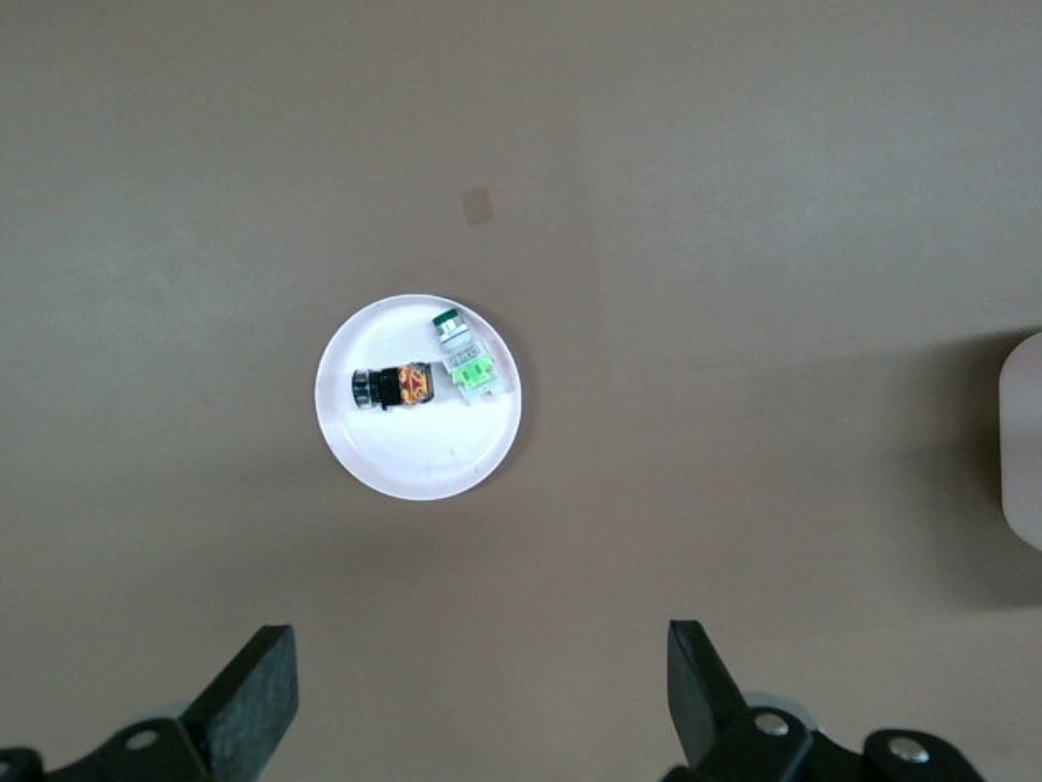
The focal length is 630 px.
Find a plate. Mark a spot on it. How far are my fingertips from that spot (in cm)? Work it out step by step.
Where the fingertips would meet: pixel (486, 636), depth ~ 16.4 cm
Plate: pixel (435, 448), depth ~ 58.2 cm
Forward = object depth - fingertip depth = 58.2 - 16.4 = 41.8 cm
Right of the fingertips ~ -7.3 cm
Down from the fingertips ~ -1.6 cm
Distance = sqrt(forward**2 + right**2 + down**2) = sqrt(41.8**2 + (-7.3)**2 + (-1.6)**2) = 42.5 cm
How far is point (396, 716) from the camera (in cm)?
62.0
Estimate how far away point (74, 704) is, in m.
0.633
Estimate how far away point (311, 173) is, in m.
0.555
